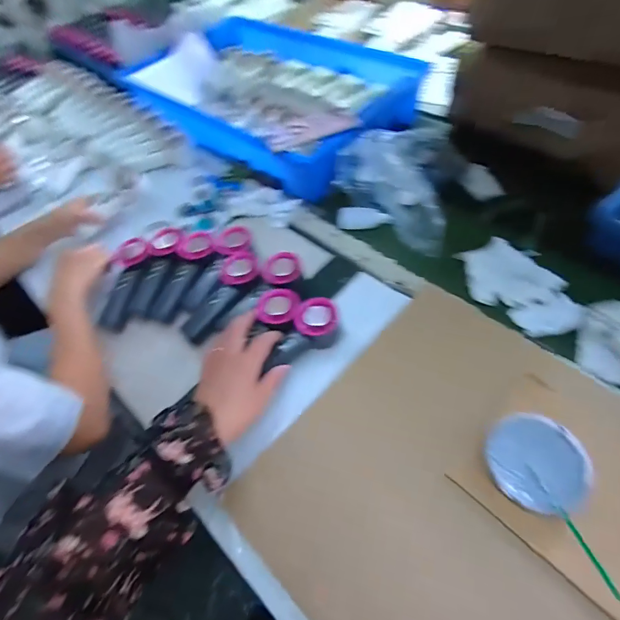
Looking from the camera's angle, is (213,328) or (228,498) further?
(213,328)

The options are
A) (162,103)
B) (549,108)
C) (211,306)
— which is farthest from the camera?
(162,103)

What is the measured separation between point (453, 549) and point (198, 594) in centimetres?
82.7

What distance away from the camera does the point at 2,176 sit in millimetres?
824

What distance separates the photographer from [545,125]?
0.664m

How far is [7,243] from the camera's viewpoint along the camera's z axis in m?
0.678

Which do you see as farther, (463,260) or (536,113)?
(536,113)

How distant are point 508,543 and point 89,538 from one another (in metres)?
0.436

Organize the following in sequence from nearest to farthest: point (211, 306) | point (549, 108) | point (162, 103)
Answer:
point (211, 306) → point (549, 108) → point (162, 103)

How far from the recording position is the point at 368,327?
0.552m

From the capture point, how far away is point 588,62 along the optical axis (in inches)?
23.99

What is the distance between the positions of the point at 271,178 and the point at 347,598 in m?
0.678

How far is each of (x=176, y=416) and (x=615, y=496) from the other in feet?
1.554

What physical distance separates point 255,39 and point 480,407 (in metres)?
1.068

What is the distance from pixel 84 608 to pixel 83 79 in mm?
1256

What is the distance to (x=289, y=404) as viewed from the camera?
493mm

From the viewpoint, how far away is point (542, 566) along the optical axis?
15.95 inches

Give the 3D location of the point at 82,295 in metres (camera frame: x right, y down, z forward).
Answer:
(-0.335, -0.021, 0.559)

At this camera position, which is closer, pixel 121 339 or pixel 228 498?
pixel 228 498

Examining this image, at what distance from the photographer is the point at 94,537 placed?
1.074 feet

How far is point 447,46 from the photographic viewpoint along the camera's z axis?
99.0 cm

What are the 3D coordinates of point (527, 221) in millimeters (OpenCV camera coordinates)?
(363, -148, 633)

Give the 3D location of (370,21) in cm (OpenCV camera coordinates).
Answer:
(17.8, -84.4, 111.0)
